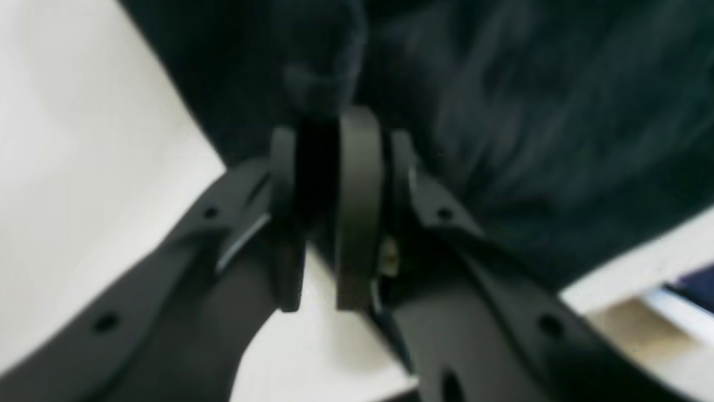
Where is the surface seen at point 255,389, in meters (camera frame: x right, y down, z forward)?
(-0.046, 0.084, 0.216)

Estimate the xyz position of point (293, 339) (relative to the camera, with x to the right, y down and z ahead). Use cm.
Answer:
(-2.8, 6.0, 21.0)

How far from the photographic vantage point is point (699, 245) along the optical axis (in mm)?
240

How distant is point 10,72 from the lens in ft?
0.543

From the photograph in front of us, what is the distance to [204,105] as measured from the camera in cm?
16.7

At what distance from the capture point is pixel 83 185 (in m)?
0.180

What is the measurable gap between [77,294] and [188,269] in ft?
0.510

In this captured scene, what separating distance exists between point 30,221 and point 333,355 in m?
0.137

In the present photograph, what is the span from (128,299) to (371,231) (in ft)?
0.151

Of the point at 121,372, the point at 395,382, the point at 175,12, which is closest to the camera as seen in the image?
the point at 121,372

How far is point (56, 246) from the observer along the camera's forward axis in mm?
187

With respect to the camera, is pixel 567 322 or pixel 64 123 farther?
pixel 64 123

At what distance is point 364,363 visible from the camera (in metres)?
0.218

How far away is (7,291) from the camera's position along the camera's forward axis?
192mm

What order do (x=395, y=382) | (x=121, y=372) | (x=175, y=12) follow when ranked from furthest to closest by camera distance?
(x=395, y=382) > (x=175, y=12) > (x=121, y=372)

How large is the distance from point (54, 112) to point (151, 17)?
56mm

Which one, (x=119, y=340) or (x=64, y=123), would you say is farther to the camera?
(x=64, y=123)

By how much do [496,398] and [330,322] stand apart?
14.6 centimetres

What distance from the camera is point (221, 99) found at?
0.165m

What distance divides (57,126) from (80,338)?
147 mm

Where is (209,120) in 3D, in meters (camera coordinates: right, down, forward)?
(-0.054, -0.029, 0.170)

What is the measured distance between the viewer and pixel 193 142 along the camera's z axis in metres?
0.175
